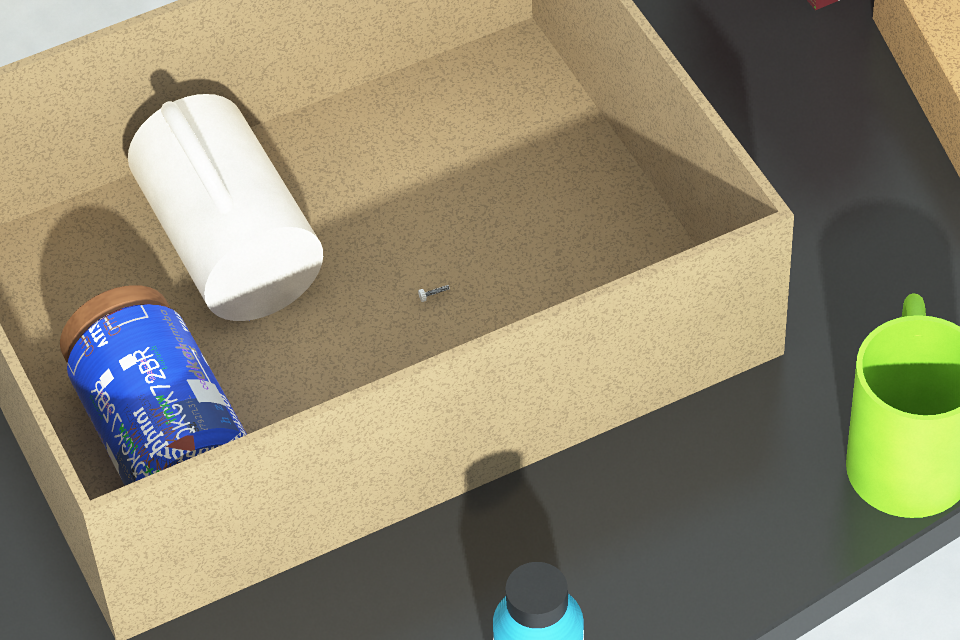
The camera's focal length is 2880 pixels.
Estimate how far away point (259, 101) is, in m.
1.702
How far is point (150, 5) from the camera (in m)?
2.880
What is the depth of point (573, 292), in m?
1.628
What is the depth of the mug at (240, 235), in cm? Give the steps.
Real size ~ 13.2 cm
Opposite edges: (162, 107), (284, 306)
Size in pixels = sqrt((284 - 162)**2 + (306 - 107)**2) = 233 px
Depth = focal length * real size / size in pixels = 2880 * 13.2 / 233 = 163.2 cm
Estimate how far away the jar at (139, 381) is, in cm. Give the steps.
Real size ~ 6.9 cm
Opposite edges: (85, 409), (199, 350)
Size in pixels = sqrt((199 - 85)**2 + (409 - 350)**2) = 128 px
Depth = focal length * real size / size in pixels = 2880 * 6.9 / 128 = 155.2 cm
